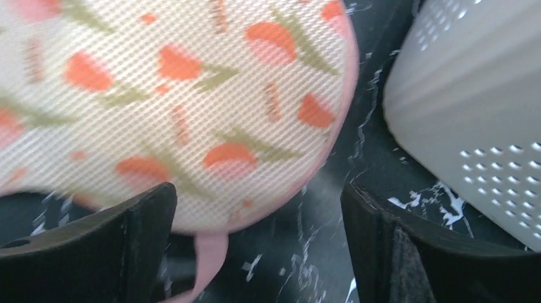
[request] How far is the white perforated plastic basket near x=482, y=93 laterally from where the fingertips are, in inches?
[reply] 3.5 in right
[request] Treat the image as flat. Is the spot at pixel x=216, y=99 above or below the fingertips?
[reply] above
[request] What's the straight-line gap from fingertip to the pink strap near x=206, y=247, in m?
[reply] 0.072 m
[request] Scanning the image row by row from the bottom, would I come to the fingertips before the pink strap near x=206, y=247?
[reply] no
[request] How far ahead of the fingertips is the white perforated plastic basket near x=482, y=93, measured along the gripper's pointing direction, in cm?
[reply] 1.0 cm
